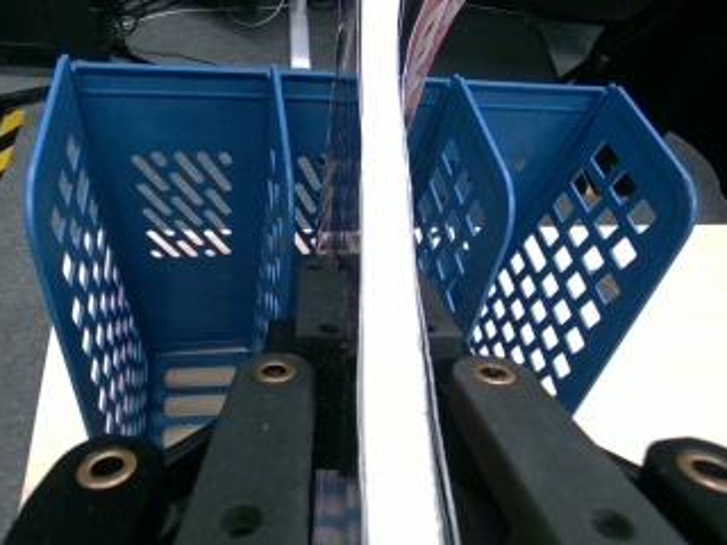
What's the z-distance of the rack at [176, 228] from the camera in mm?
281 mm.

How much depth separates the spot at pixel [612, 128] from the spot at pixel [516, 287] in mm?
79 mm.

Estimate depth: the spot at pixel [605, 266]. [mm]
262 mm.

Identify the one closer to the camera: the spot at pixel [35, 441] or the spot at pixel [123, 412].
The spot at pixel [123, 412].

